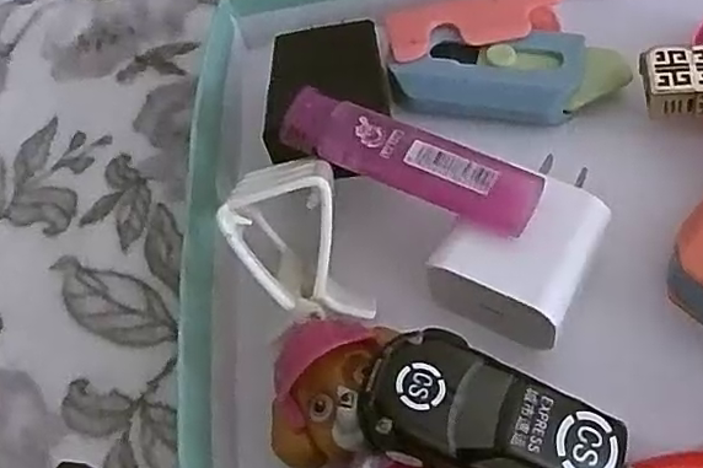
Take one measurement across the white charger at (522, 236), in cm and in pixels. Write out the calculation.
Real size: about 4.6 cm
Endpoints: (481, 322), (551, 178)
Apparent size = sqrt((551 - 481)^2 + (322 - 178)^2) = 160 px
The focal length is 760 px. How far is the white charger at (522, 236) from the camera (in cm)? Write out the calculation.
Distance = focal length * real size / apparent size = 760 * 4.6 / 160 = 21.8 cm
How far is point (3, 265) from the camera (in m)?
0.259
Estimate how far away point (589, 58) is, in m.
0.260
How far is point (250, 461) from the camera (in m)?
0.212
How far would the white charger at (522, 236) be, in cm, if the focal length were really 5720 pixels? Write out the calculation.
Distance = focal length * real size / apparent size = 5720 * 4.6 / 160 = 164.4 cm
